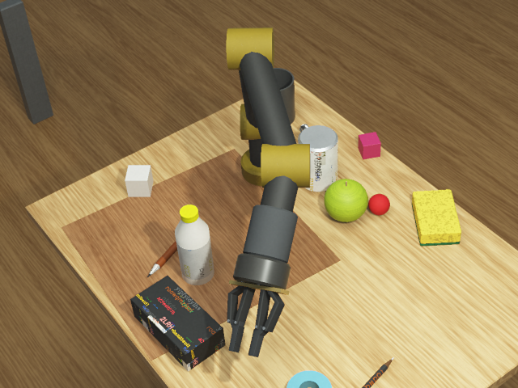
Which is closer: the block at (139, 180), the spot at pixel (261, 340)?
the spot at pixel (261, 340)

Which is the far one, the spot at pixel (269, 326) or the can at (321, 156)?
the can at (321, 156)

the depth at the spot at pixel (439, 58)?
approximately 11.6 feet

